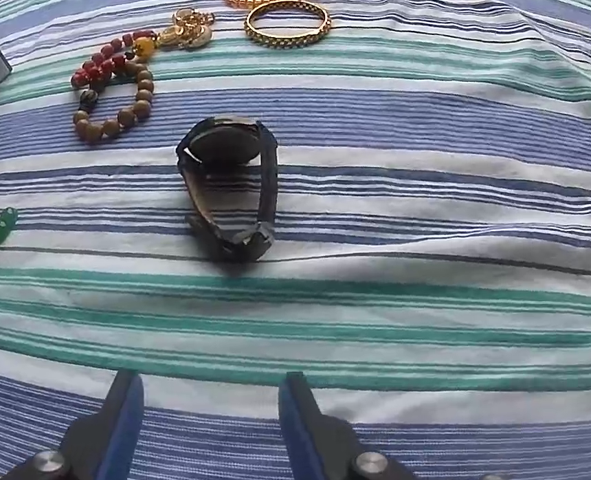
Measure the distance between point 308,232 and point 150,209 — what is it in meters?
0.087

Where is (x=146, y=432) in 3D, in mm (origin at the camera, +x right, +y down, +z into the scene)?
(-62, 84, 162)

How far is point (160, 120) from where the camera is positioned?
25.6 centimetres

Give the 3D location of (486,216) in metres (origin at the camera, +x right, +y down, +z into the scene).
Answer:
(0.106, -0.014, 0.215)

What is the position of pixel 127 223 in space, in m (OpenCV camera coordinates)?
(-0.091, -0.009, 0.217)

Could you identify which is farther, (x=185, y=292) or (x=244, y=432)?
(x=185, y=292)

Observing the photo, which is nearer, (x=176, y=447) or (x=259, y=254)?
(x=176, y=447)

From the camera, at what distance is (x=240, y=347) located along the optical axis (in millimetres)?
182

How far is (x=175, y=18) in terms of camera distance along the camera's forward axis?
12.21 inches

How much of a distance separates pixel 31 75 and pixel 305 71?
24.2 cm

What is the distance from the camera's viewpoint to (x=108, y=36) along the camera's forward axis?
1.052 ft

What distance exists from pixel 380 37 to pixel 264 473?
0.296 m

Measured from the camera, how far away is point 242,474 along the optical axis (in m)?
0.153

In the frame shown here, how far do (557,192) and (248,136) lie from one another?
0.186m

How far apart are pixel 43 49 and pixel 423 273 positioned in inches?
15.02

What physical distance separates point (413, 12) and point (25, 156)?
1.077 feet

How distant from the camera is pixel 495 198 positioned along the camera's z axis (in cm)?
21.9

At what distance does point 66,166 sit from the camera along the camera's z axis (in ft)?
0.794

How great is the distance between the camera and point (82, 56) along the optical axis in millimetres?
308

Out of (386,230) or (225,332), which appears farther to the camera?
(386,230)

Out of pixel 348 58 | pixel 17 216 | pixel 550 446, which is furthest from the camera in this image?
pixel 348 58

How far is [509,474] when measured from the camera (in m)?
0.149

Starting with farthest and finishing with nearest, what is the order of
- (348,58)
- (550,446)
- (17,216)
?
1. (348,58)
2. (17,216)
3. (550,446)
